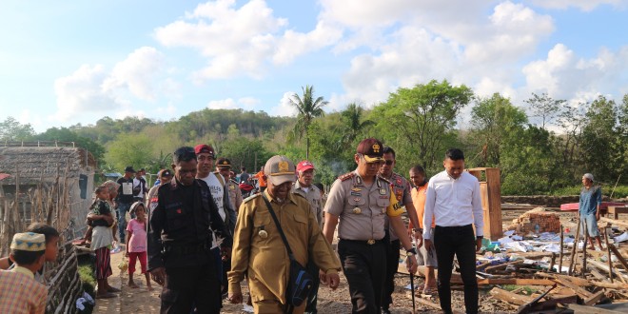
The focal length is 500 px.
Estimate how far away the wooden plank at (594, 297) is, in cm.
567.2
